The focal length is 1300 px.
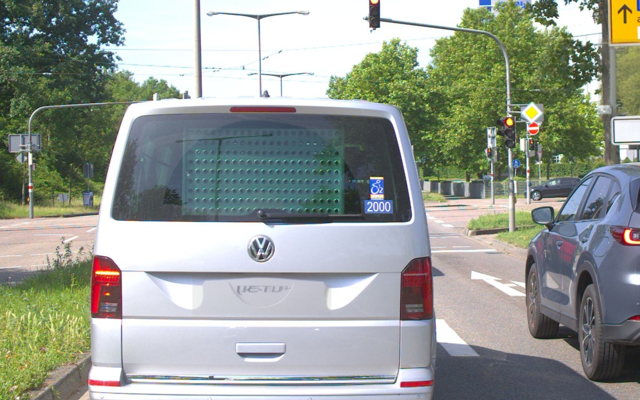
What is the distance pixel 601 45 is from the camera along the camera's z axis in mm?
27470

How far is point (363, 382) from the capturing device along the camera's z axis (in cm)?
643

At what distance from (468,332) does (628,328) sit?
410 cm

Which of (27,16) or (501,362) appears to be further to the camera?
(27,16)

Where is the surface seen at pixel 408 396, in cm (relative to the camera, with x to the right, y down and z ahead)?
(44, 97, 650)

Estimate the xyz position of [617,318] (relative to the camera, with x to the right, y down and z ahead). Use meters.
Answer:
(2.11, 0.84, 9.24)

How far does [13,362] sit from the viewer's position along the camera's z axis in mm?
9157

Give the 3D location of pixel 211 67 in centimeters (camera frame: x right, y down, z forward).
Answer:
(-265, -320, 3165)

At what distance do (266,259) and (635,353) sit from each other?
3.91 m

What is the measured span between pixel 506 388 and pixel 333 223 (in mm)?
3595

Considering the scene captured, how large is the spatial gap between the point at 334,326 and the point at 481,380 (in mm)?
3764

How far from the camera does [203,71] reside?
31586 millimetres

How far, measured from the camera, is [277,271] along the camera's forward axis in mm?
6680

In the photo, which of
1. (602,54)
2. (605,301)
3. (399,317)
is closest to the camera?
(399,317)

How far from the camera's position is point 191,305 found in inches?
254

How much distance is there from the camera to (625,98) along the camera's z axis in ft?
76.5

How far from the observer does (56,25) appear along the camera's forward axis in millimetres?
78116

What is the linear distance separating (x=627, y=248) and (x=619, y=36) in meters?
18.3

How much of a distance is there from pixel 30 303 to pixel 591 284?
5535 millimetres

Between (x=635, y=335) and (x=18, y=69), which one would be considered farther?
(x=18, y=69)

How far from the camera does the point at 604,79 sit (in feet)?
88.8

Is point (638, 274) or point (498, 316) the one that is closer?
point (638, 274)

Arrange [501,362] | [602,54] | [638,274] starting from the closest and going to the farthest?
[638,274] < [501,362] < [602,54]
